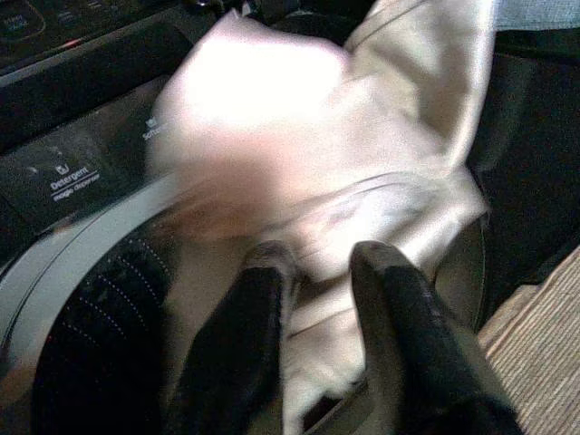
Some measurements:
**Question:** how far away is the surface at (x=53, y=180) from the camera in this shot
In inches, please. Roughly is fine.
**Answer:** Around 13 in.

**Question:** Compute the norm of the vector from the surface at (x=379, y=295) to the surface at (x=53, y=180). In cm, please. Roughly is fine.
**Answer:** Around 34 cm.

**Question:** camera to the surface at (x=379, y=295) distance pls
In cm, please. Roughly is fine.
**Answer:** Around 7 cm.

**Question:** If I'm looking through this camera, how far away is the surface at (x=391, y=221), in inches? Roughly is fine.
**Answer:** Around 6 in.

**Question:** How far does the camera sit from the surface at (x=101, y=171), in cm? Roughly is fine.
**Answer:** Around 35 cm.

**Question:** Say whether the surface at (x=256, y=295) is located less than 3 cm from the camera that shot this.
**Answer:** Nope.

